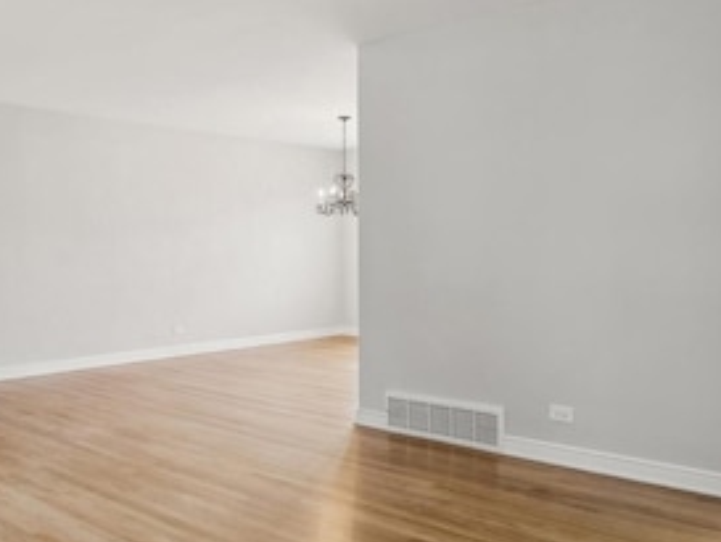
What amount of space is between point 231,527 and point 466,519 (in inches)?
45.0

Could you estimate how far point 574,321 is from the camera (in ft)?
14.4

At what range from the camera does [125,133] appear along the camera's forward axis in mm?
8293

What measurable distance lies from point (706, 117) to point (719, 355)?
4.17 feet

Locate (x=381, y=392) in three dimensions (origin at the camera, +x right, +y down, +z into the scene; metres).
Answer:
(0.13, 0.90, 5.30)

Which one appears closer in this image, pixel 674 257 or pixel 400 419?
pixel 674 257

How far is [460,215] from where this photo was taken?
488cm

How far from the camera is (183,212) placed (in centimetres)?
899

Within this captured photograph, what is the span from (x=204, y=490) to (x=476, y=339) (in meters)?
2.03

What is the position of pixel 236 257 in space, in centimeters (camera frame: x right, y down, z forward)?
(-176, -19, 967)

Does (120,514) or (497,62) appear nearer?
(120,514)

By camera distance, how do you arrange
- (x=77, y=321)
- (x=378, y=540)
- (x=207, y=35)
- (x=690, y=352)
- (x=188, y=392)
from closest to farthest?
(x=378, y=540), (x=690, y=352), (x=207, y=35), (x=188, y=392), (x=77, y=321)

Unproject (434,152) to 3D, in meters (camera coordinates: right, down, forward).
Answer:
(0.49, -0.84, 4.99)

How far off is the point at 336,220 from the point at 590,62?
23.5 ft

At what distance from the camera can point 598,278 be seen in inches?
170

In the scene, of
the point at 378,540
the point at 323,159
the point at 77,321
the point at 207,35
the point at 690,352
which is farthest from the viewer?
the point at 323,159

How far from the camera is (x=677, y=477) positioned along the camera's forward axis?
404 centimetres

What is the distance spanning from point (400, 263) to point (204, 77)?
2.62m

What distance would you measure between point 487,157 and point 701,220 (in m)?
1.35

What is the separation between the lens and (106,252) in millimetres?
8136

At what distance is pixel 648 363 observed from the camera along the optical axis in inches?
163

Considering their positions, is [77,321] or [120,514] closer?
[120,514]

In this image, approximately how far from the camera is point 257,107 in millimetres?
7623
